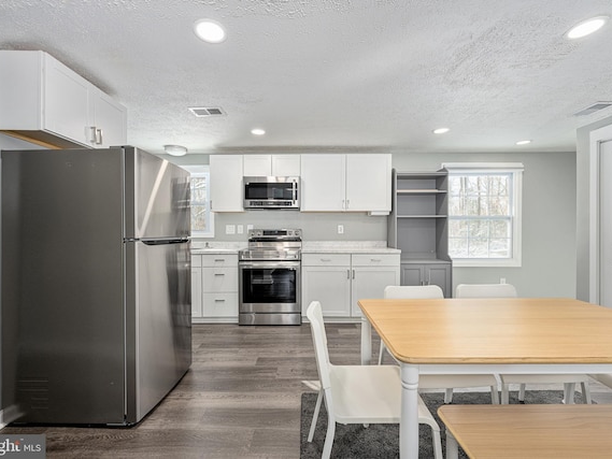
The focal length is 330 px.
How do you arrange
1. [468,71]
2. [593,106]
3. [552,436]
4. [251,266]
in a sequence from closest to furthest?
[552,436], [468,71], [593,106], [251,266]

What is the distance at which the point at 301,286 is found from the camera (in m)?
4.12

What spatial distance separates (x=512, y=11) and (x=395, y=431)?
7.66 ft

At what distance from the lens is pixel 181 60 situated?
7.12ft

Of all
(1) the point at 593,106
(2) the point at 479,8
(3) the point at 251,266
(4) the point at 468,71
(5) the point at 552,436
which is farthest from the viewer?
(3) the point at 251,266

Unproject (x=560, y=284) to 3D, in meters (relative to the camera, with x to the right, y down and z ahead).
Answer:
(3.66, 0.79, 4.63)

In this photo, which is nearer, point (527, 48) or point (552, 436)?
point (552, 436)

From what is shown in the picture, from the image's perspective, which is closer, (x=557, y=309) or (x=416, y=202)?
(x=557, y=309)

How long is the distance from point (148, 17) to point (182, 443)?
90.2 inches

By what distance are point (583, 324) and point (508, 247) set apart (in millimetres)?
3599

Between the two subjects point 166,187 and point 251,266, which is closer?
point 166,187

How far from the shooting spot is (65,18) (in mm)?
1746

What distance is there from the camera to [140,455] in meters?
1.77

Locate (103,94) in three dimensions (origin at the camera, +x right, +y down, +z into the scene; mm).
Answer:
(-1544, -1037, 2573)

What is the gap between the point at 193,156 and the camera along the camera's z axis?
191 inches

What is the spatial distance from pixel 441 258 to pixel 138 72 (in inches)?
153

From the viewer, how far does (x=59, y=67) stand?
2.08 meters

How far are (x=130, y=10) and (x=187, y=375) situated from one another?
2515mm

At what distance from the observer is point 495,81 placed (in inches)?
95.2

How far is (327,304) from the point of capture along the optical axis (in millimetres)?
4127

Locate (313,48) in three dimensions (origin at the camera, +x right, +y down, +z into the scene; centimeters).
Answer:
(5, -110, 201)

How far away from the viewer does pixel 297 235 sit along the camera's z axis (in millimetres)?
4646

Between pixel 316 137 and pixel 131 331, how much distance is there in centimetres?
287
